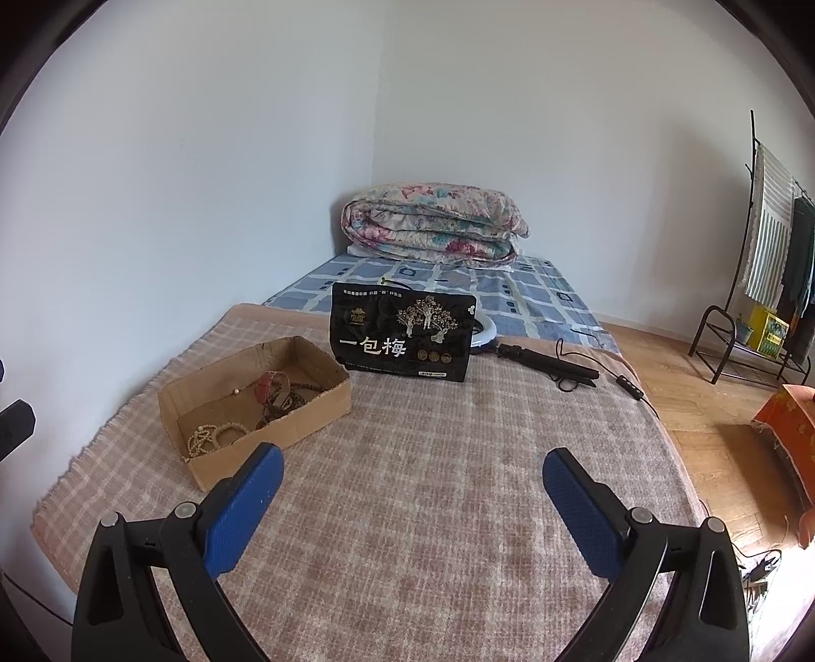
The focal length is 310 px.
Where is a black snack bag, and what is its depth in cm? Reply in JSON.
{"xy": [383, 327], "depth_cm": 51.7}
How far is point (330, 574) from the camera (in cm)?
24.6
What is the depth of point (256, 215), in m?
0.721
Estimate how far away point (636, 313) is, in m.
1.613
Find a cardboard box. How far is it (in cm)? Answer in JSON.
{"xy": [199, 398], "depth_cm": 40.9}
